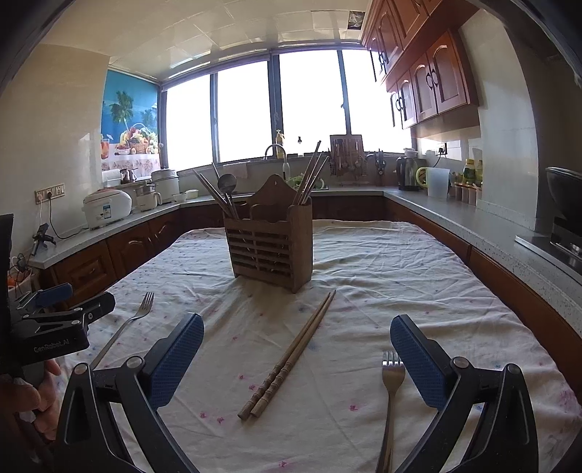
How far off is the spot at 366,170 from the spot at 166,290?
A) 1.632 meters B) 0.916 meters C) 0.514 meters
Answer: A
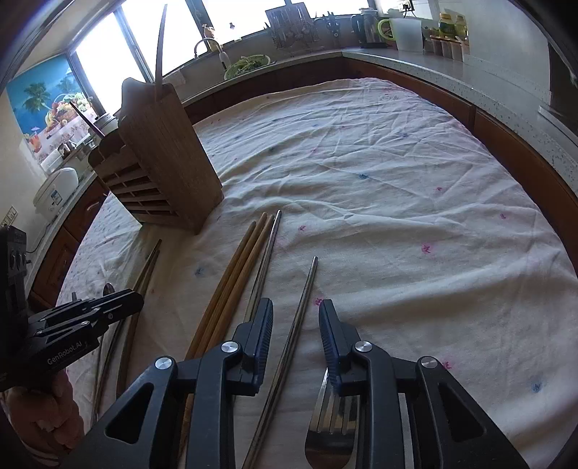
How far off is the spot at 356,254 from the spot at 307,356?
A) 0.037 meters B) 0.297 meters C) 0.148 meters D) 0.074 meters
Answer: D
